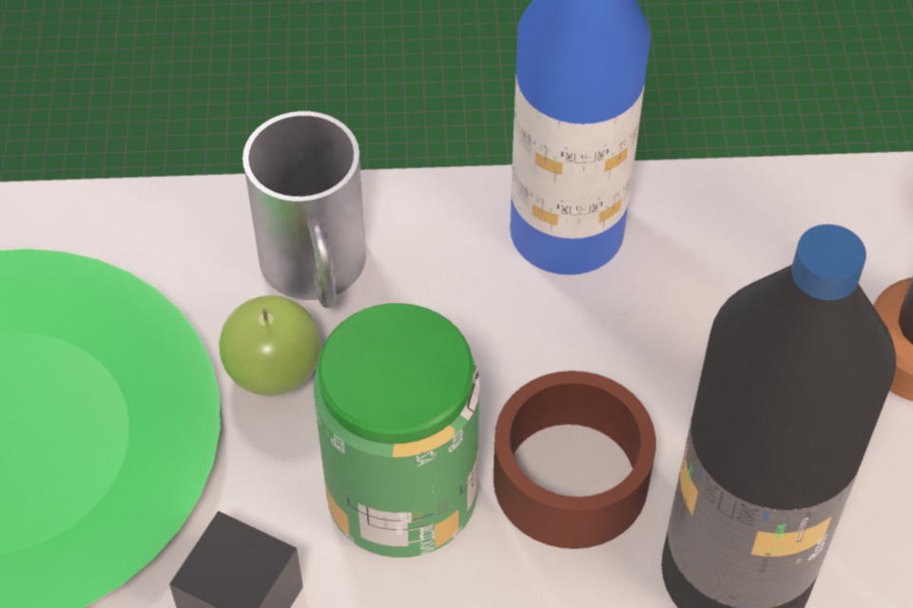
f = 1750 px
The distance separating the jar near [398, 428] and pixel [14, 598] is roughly 259 millimeters.
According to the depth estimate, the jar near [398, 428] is 903 millimeters from the camera.
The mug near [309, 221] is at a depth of 1049 millimeters.
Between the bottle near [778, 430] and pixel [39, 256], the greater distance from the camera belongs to pixel [39, 256].
